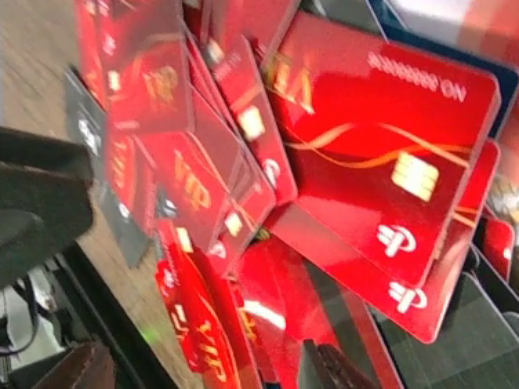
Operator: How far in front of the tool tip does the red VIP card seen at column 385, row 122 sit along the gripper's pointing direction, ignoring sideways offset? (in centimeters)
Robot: 5.7
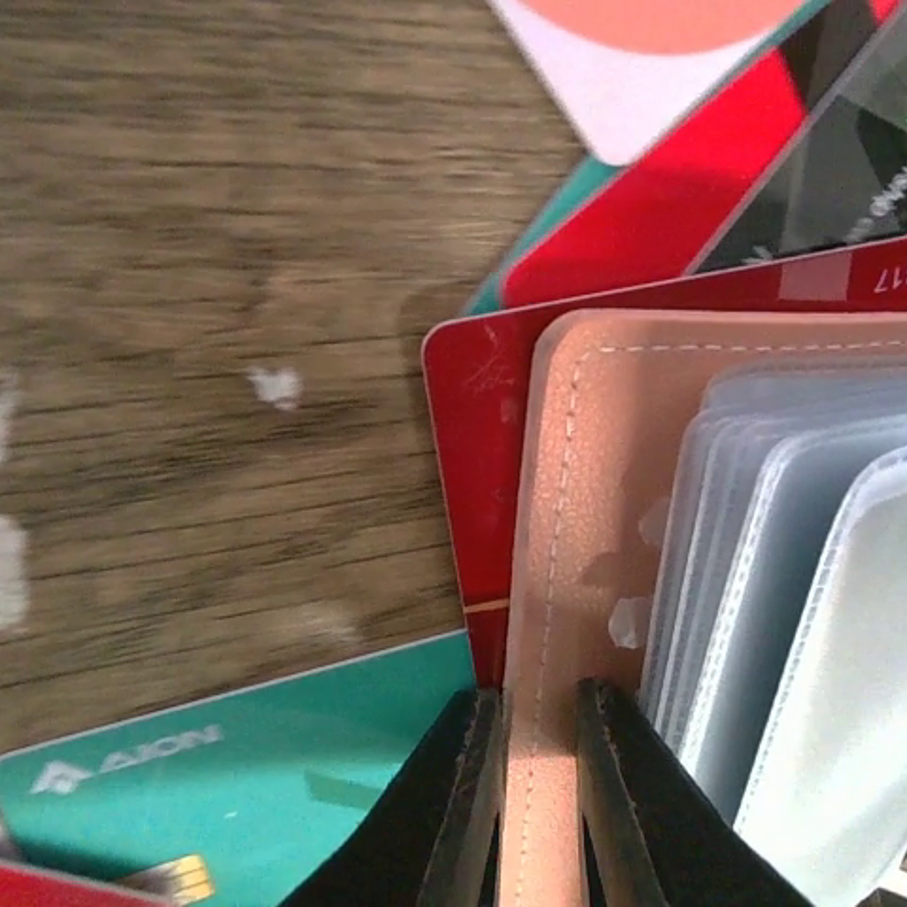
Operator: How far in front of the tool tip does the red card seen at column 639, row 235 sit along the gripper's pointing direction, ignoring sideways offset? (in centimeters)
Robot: 0.6
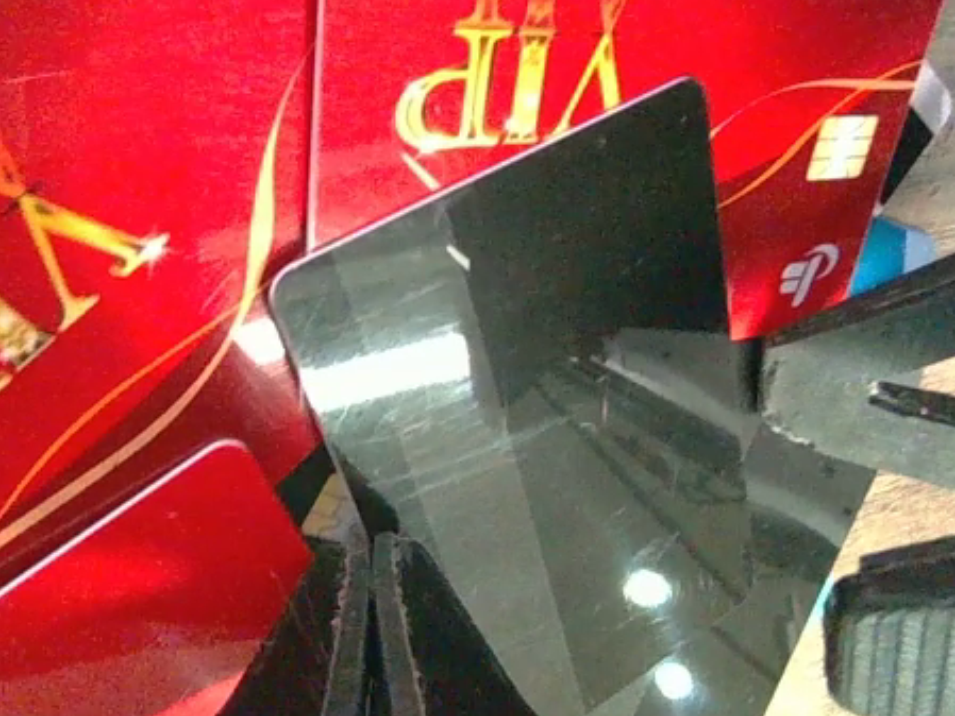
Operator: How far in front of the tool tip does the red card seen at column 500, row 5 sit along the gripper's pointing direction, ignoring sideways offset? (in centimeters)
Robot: 1.2
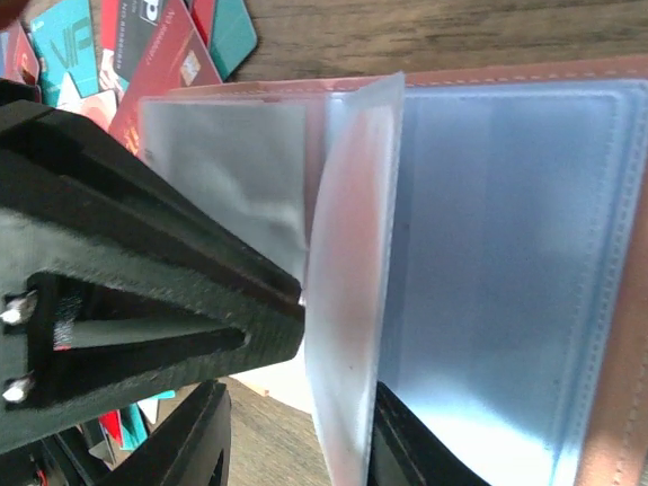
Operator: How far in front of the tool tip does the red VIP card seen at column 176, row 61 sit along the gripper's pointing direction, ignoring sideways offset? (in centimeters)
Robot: 10.7
